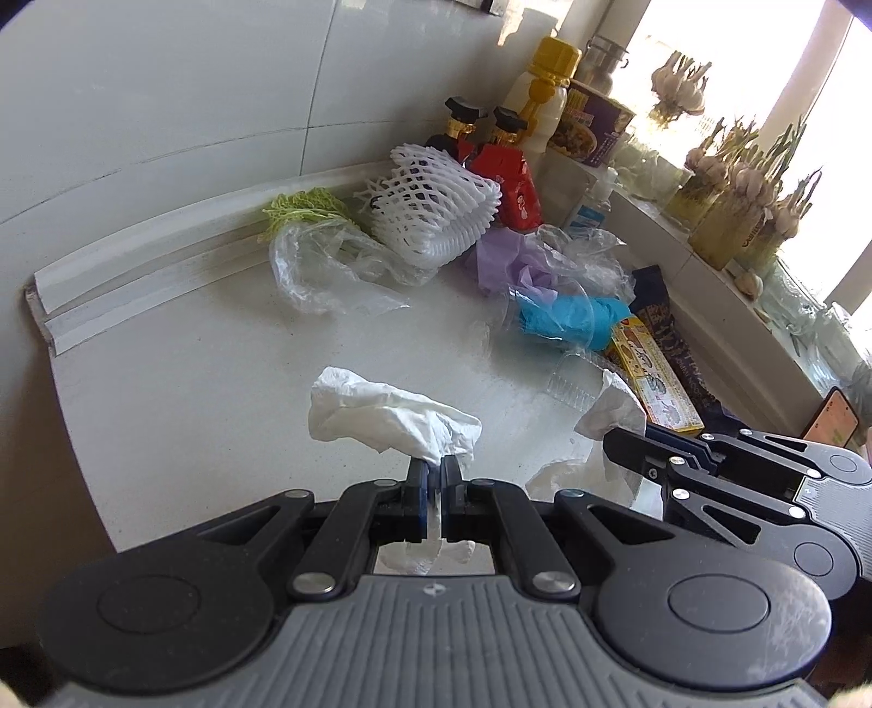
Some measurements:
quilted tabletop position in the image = quilted tabletop not found
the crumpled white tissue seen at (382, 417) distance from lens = 135 millimetres
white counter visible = YES
